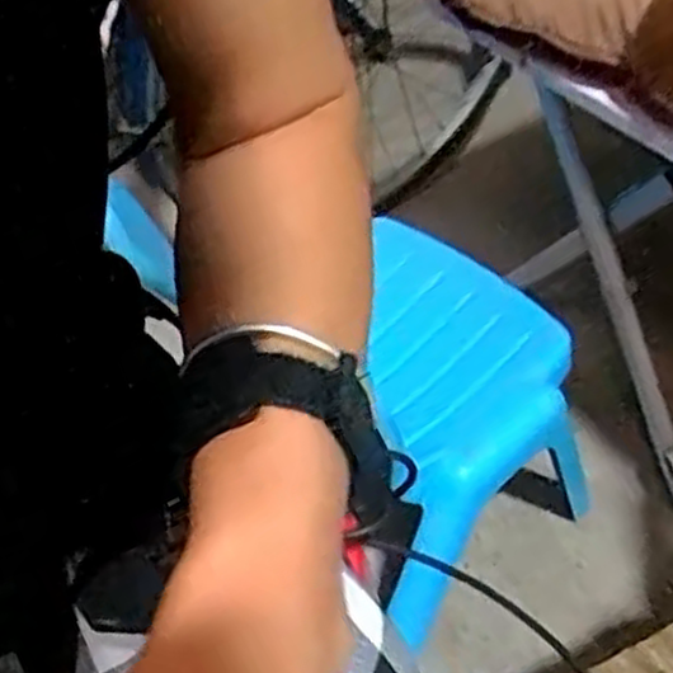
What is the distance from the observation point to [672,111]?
2.344 ft

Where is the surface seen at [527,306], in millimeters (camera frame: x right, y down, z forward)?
(184, -27, 936)

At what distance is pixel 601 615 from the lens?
0.980m

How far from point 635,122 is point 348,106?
1.528 ft

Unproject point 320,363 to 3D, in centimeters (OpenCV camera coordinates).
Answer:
(-0.5, 0.8, 26.5)

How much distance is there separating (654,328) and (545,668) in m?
0.368

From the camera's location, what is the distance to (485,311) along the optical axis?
3.196 feet

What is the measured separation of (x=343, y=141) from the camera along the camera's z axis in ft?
1.077

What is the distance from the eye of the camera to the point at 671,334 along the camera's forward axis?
0.997m

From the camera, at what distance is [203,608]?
0.207 metres

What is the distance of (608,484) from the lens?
1.135 m

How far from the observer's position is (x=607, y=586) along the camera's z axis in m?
0.999

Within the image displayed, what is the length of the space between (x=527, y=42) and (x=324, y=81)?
1.743 feet

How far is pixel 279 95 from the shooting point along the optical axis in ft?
0.993

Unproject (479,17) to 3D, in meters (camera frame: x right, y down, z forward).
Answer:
(0.120, -0.269, 0.832)

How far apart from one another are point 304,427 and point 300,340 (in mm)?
29
